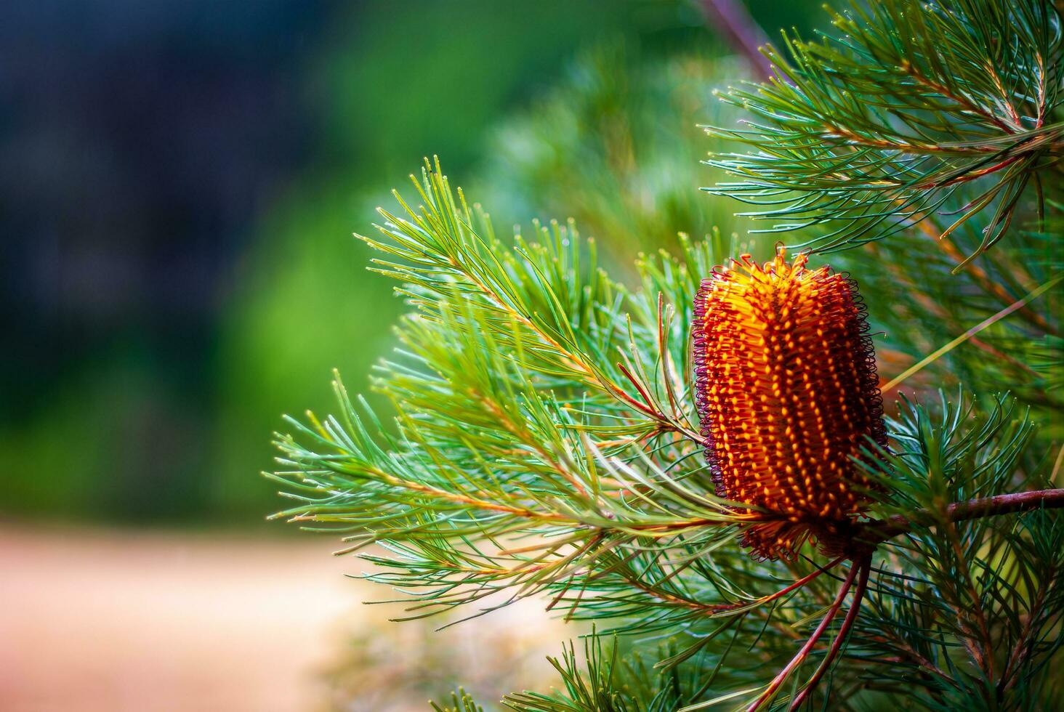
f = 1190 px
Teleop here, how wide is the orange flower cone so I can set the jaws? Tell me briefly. 5.8 cm
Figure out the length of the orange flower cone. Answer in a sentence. It comes to about 9.8 cm.
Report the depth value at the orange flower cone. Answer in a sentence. The orange flower cone sits about 37.9 cm away.
